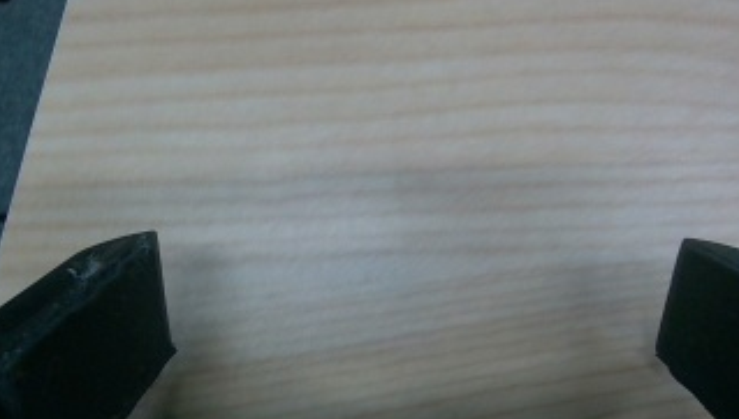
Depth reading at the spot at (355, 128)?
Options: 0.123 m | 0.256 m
0.123 m
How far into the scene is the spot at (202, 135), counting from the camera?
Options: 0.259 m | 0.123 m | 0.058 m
0.123 m
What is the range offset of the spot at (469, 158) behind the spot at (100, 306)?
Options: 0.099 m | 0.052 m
0.052 m
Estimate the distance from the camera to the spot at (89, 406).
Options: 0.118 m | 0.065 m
0.065 m
